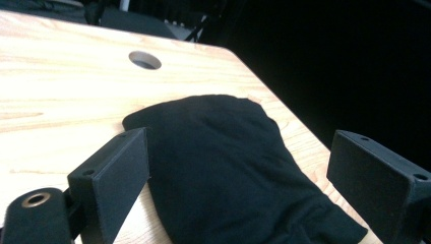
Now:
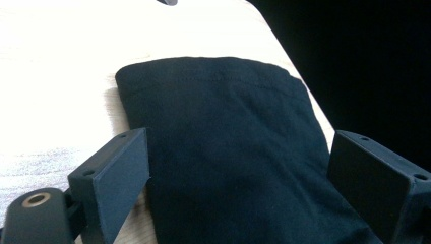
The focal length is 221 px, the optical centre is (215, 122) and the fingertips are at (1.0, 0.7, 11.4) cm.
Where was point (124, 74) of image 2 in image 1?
[127, 119]
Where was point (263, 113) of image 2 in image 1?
[220, 127]
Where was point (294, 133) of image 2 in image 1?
[250, 137]
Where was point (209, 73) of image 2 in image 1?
[177, 109]
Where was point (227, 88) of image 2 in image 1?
[189, 116]
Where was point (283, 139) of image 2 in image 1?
[240, 142]
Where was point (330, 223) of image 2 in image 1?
[284, 193]
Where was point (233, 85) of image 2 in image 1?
[193, 113]
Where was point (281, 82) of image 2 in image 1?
[229, 105]
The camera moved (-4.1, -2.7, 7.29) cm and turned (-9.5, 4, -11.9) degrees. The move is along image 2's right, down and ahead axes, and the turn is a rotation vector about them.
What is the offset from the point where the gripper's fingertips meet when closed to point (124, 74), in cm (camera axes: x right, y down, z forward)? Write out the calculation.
In image 1: (127, 119)
Lens distortion: small
With the camera's turn undone = (127, 119) rotated by (9.5, -4, 11.9) degrees = (113, 61)
Shift in y = 61 − 74 = -13 px
Pixels from centre = 61 − 122 = -61 px
Depth = (focal length × move down − pixels from centre × move ahead) / shift = (221 × (-2.7) − (-61) × 7.29) / (-13) = (-596.7 − (-444.69)) / (-13) = -152.01 / (-13) = 11.7 cm
Right of the camera = (x − centre x) × depth / focal length = (124 − 215) × 11.7 / 221 = -4.8 cm
Down from the camera = (y − centre y) × depth / focal length = (74 − 122) × 11.7 / 221 = -2.5 cm
From the fingertips = (right, down, depth) − fingertips = (-4.8, -2.5, 11.7) − (1.0, 0.7, 11.4) = (-5.8, -3.2, 0.3) cm
If I closed now, would that point be between the fingertips? no
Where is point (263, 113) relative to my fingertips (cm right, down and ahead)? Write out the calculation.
In image 1: (220, 127)
Lens distortion: small
With the camera's turn undone = (220, 127) rotated by (9.5, -4, 11.9) degrees = (207, 90)
Shift in x = 207 − 263 = -56 px
Pixels from centre = 207 − 215 = -8 px
Depth = (focal length × move right − pixels from centre × move ahead) / shift = (221 × (-4.1) − (-8) × 7.29) / (-56) = (-906.1 − (-58.32)) / (-56) = -847.78 / (-56) = 15.1 cm
Right of the camera = (x − centre x) × depth / focal length = (263 − 215) × 15.1 / 221 = 3.3 cm
Down from the camera = (y − centre y) × depth / focal length = (113 − 122) × 15.1 / 221 = -0.6 cm
From the fingertips = (right, down, depth) − fingertips = (3.3, -0.6, 15.1) − (1.0, 0.7, 11.4) = (2.3, -1.3, 3.7) cm
If I closed now, would that point be between the fingertips? no
